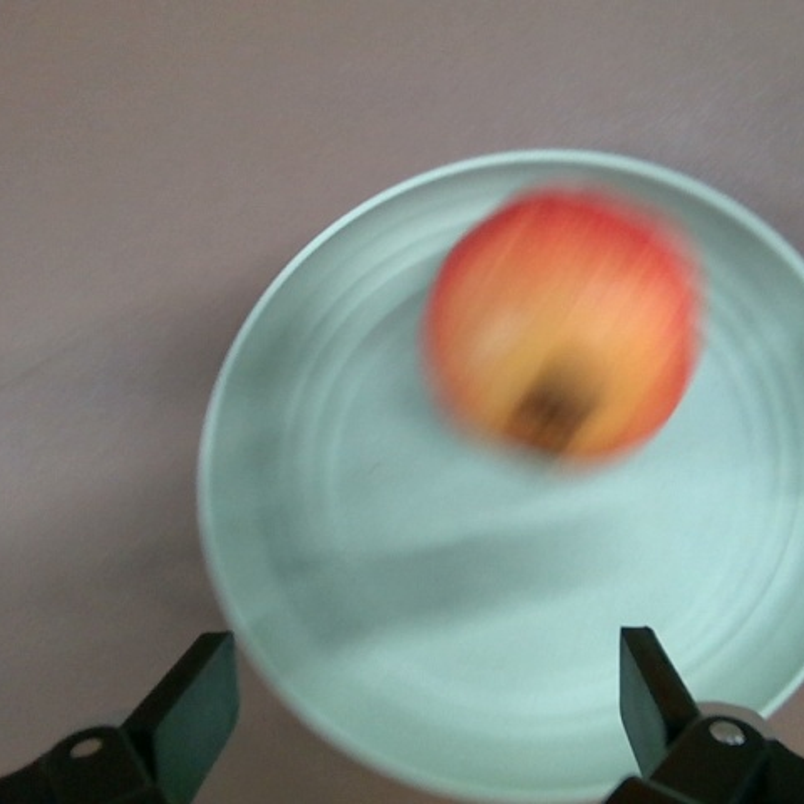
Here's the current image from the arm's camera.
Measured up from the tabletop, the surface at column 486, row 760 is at 0.7 inches.
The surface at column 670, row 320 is 2.7 inches above the tabletop.
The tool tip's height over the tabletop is 3.2 inches.
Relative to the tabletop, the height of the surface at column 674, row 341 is 2.7 inches.
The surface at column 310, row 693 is 0.9 inches above the tabletop.
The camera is 9.1 inches above the tabletop.
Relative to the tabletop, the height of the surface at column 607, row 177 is 0.7 inches.
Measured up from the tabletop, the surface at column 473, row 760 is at 0.7 inches.
